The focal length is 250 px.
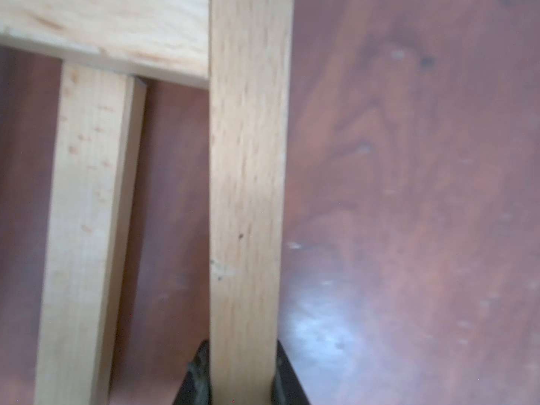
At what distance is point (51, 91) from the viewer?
0.076 m

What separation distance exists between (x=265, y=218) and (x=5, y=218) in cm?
9.0

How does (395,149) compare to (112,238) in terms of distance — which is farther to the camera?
(395,149)

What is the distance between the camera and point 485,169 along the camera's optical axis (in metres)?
0.109

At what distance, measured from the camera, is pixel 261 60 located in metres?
0.063

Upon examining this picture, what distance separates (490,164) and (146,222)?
0.439ft

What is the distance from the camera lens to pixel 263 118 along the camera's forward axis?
64mm

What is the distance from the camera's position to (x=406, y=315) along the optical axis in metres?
0.110

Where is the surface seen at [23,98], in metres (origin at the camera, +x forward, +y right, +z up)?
(0.074, -0.081, 0.032)

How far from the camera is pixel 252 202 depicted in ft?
0.213

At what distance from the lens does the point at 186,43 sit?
6.3cm

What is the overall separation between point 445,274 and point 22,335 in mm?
164

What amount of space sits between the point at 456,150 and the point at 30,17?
0.141 metres

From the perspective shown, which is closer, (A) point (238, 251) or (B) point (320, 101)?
(A) point (238, 251)

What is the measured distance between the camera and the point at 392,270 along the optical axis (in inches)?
4.19

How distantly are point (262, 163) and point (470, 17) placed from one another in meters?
0.098

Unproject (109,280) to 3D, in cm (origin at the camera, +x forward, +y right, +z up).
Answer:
(7.5, -5.2, -2.4)

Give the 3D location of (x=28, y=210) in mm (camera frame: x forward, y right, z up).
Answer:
(77, -83, -3)

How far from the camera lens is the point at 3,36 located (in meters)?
0.056

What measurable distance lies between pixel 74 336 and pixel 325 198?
0.096m
